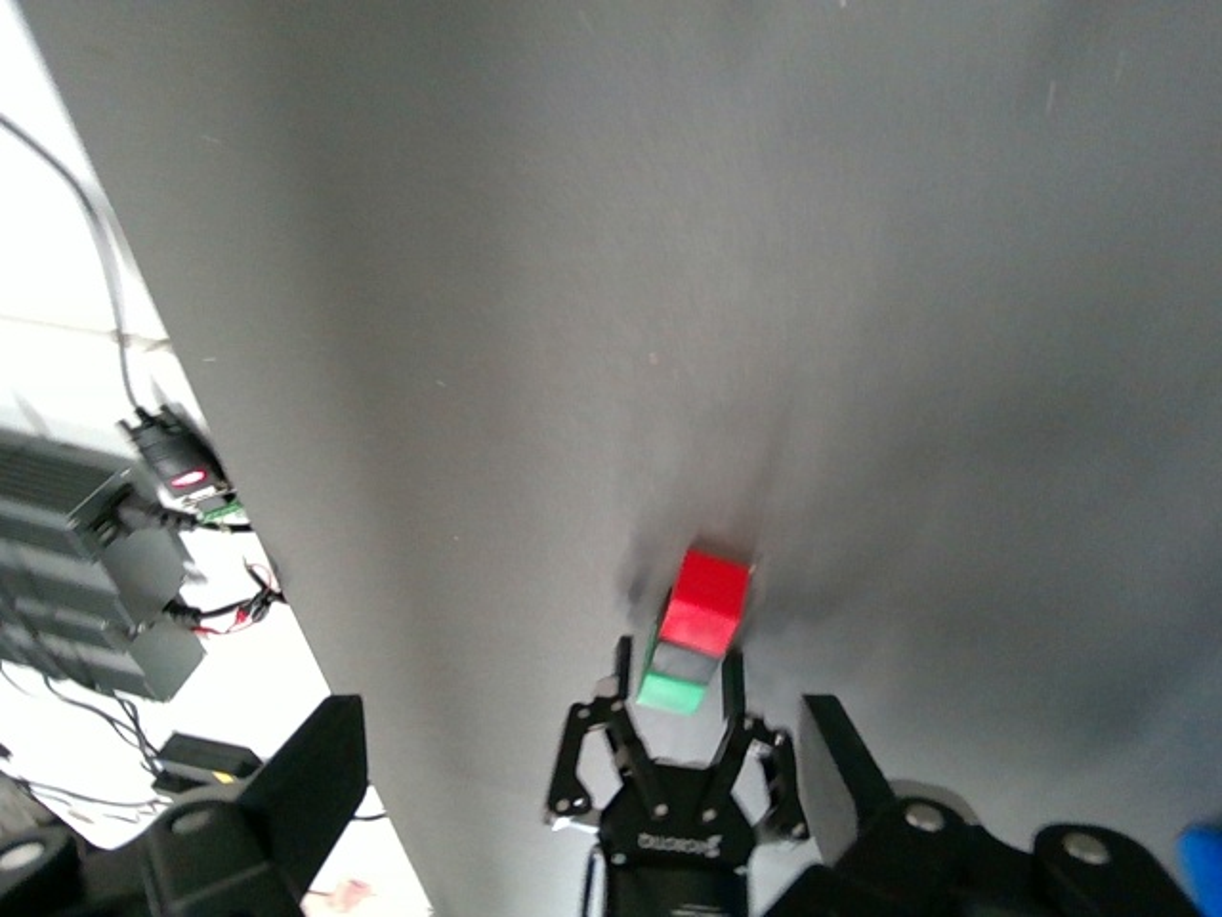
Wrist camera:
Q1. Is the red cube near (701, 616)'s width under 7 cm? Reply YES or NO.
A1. YES

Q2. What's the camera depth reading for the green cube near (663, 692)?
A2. Close to 41.4 cm.

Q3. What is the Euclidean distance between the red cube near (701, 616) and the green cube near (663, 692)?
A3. It comes to 7.0 cm.

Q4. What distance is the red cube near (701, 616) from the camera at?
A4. Its depth is about 37.0 cm.

